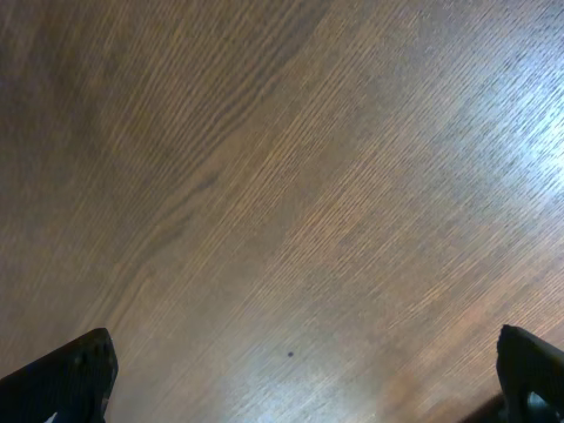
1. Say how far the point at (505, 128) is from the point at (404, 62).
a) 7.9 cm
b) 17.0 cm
a
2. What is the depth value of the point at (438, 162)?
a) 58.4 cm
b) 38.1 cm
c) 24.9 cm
c
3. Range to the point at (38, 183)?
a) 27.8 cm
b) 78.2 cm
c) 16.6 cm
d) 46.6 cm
a
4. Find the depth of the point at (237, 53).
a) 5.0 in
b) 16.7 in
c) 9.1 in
c
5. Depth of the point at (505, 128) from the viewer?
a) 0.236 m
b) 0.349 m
a
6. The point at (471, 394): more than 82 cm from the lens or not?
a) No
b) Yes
a
